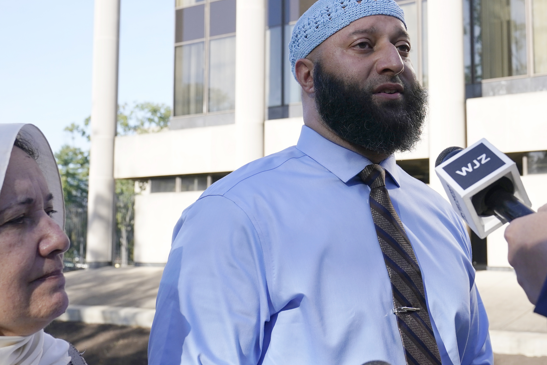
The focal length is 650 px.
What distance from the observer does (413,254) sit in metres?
2.30

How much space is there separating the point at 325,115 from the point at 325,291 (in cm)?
81

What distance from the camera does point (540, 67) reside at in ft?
50.0

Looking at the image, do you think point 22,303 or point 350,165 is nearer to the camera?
point 22,303

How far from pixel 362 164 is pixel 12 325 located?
4.57ft

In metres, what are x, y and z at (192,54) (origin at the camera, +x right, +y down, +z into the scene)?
(-2.54, -4.03, 20.32)

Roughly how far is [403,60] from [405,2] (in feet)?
49.0

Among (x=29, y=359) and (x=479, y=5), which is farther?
(x=479, y=5)

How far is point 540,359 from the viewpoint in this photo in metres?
7.22

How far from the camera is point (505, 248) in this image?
44.4 ft

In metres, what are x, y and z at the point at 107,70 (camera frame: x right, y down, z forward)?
(-4.99, -3.38, 19.27)

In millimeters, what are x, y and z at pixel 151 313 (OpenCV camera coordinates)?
(-2048, 2196, 10737)

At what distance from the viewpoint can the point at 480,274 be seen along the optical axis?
13.5 metres

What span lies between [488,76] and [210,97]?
8102mm

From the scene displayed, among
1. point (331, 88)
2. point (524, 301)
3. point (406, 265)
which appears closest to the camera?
point (406, 265)

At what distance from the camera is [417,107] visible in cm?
273

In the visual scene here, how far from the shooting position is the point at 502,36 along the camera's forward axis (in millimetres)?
15746

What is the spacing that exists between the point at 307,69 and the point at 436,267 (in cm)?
104

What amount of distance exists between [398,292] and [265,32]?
16758 mm

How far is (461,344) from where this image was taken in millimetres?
2438

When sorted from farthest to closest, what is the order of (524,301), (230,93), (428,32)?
(230,93) → (428,32) → (524,301)

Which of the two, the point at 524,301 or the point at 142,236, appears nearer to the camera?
the point at 524,301

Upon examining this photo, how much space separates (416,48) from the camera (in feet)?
54.1
